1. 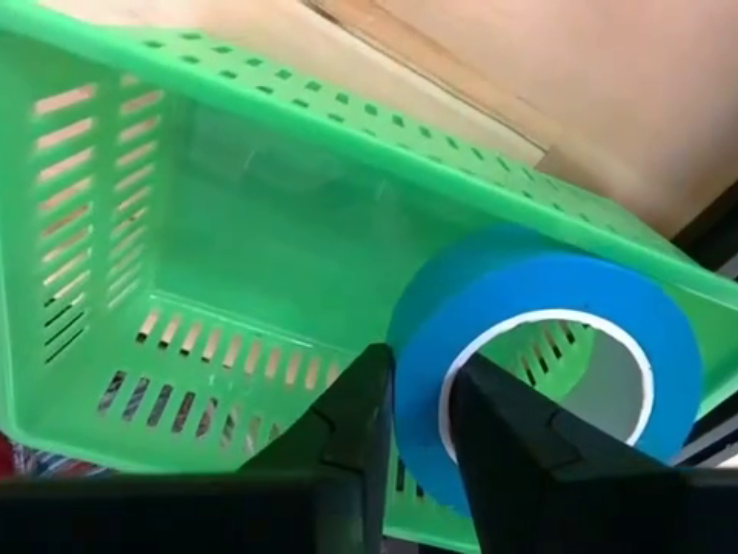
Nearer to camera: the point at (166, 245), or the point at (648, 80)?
the point at (648, 80)

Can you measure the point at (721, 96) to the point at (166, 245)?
approx. 155 mm

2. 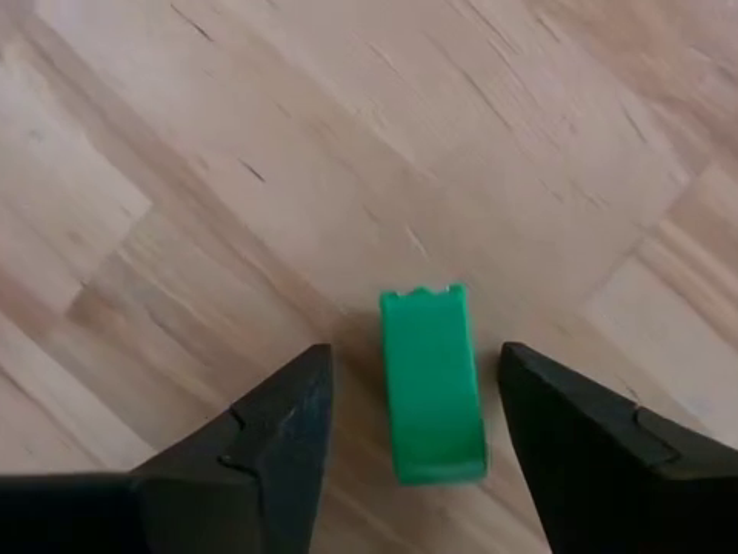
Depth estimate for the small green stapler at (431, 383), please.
approx. 95 mm

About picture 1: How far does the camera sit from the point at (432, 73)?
approx. 120 mm

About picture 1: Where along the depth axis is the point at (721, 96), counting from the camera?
approx. 117 mm

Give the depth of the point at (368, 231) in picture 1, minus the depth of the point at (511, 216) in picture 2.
37 mm

